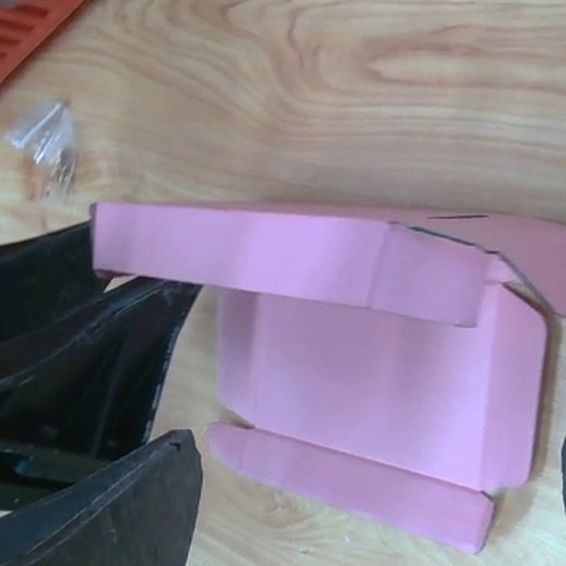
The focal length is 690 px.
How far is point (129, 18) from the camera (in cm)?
33.8
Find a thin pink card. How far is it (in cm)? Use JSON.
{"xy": [383, 338], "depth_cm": 28.2}
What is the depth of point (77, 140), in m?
0.37
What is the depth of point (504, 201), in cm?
24.6
